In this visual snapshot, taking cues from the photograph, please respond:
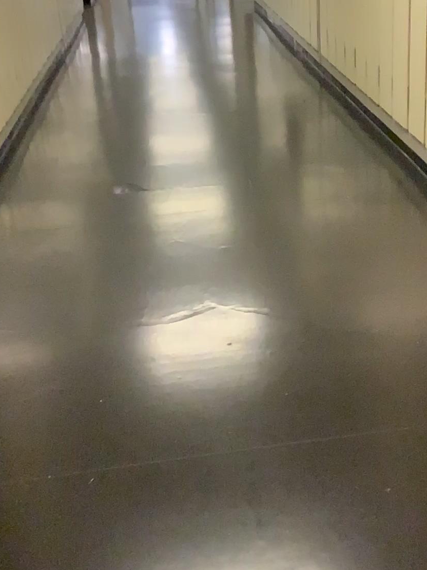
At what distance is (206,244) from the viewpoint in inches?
145

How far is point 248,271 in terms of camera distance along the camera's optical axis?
3.40 meters

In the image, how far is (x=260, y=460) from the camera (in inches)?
90.8

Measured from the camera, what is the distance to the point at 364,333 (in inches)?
113

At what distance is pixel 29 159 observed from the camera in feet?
16.4

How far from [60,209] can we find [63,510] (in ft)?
7.45

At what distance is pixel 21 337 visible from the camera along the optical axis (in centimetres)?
306

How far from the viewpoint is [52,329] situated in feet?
10.1

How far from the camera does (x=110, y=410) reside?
8.47 ft

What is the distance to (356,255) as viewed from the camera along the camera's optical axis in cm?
344

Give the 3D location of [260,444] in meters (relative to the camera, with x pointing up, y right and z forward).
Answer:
(-0.45, 0.13, 2.37)

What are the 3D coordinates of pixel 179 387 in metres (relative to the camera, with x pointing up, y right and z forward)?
(-0.32, -0.11, 2.67)

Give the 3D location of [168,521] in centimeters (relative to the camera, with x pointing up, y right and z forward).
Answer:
(-59, -11, 213)
